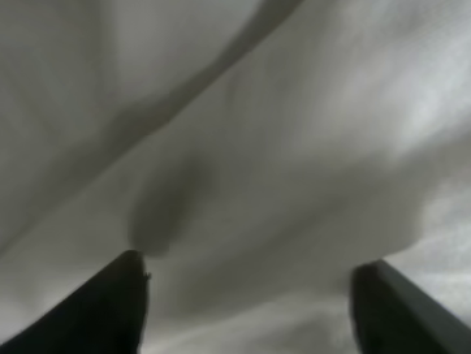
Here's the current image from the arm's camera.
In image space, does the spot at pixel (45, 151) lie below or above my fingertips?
above
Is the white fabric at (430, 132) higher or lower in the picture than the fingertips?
higher
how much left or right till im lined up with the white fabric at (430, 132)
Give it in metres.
0.035 metres to the right
